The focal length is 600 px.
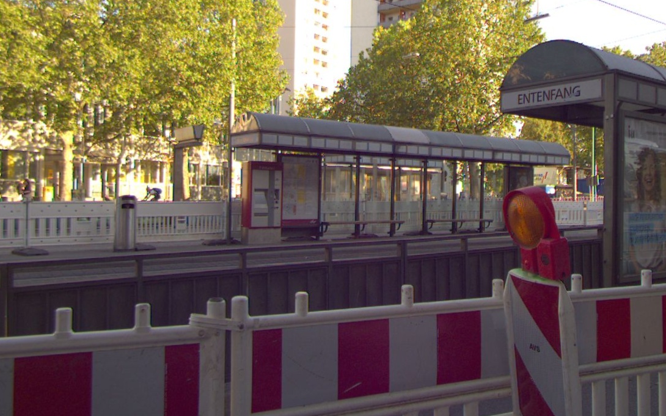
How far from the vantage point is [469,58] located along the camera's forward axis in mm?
42015

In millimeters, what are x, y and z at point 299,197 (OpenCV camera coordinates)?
(-882, -280, 16068)

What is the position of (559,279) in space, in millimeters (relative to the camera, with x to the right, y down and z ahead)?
(2336, 704, 6129)

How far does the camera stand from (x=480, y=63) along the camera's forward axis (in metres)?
42.2

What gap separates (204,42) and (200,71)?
5.37 ft

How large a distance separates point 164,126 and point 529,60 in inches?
1841

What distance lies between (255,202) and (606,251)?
9543mm

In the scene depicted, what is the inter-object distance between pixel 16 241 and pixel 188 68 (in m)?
21.1

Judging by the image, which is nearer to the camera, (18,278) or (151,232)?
(18,278)

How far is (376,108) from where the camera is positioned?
56572 mm

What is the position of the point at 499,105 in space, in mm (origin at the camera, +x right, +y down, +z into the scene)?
(2199, -1303, 7795)

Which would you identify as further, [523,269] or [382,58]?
[382,58]

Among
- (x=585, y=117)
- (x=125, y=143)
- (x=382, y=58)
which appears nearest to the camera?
(x=585, y=117)

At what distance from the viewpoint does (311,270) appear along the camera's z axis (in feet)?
34.7

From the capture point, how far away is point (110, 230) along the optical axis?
13617 mm

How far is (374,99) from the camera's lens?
54089mm

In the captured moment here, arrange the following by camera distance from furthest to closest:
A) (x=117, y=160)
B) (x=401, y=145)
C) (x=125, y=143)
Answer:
(x=125, y=143) → (x=117, y=160) → (x=401, y=145)

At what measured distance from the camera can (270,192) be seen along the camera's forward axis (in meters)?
15.0

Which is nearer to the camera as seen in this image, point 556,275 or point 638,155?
point 556,275

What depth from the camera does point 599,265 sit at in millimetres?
6577

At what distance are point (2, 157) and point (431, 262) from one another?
41346 millimetres

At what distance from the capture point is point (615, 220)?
21.5 feet

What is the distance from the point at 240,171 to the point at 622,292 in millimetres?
10055
